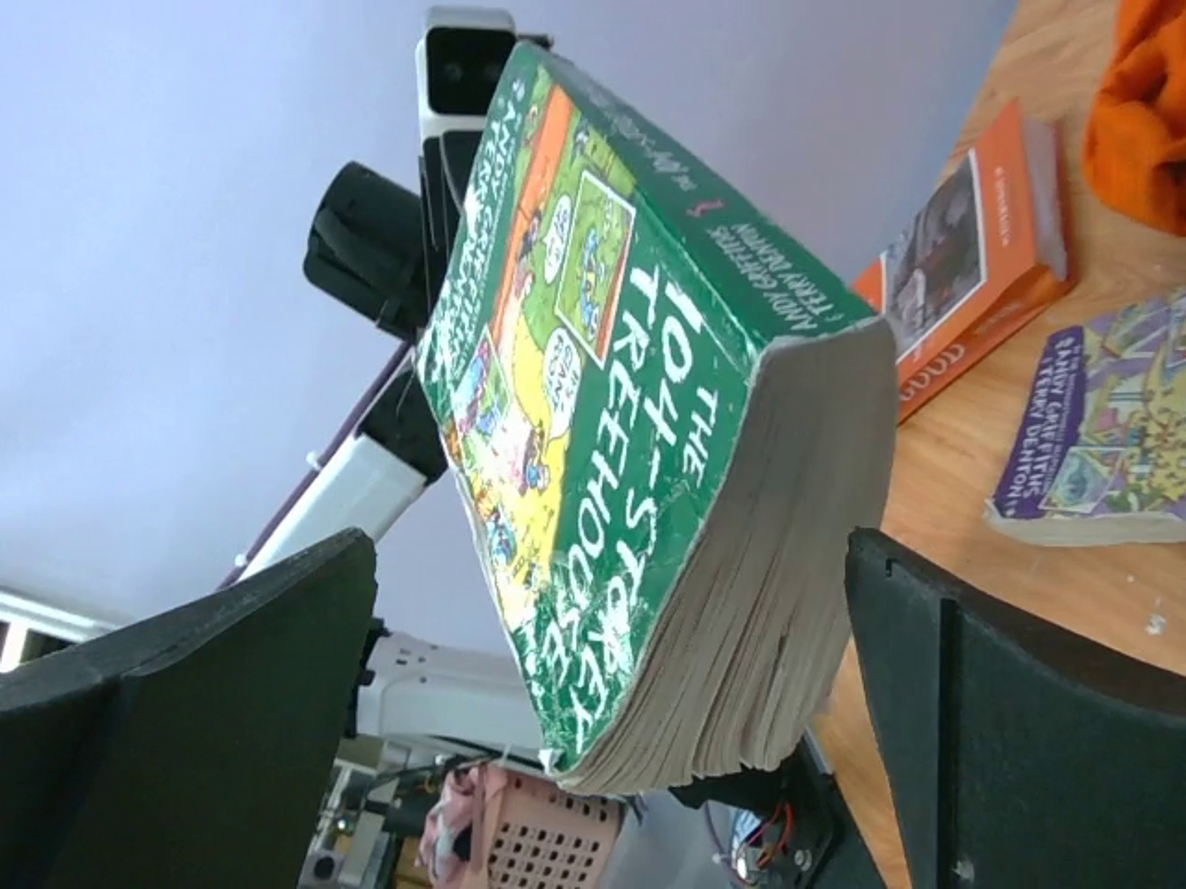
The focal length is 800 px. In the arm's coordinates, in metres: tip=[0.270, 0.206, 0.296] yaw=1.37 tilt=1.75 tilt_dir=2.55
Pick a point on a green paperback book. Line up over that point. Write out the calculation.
Green paperback book: pixel (656, 360)
Where the gripper would land: (675, 571)
Error right in the image ~ 0.030 m, ignoring height (the point only appears left of the landing spot because of the viewpoint)
Error up in the image ~ 0.022 m
Image right, in the arm's axes = (cos(yaw), sin(yaw)) = (cos(1.37), sin(1.37)) = (0.199, 0.980)
Image up, in the arm's axes = (-sin(yaw), cos(yaw)) = (-0.980, 0.199)
Move = error right * image right + error up * image up = 0.030 * (0.199, 0.980) + 0.022 * (-0.980, 0.199) = (-0.016, 0.034) m
Target = tip + move = (0.270, 0.206) + (-0.016, 0.034) = (0.254, 0.240) m
Length of the move = sqrt((-0.016)**2 + 0.034**2) = 0.038 m
Already lined up (within 0.02 m)? 0.038 >= 0.02, so no
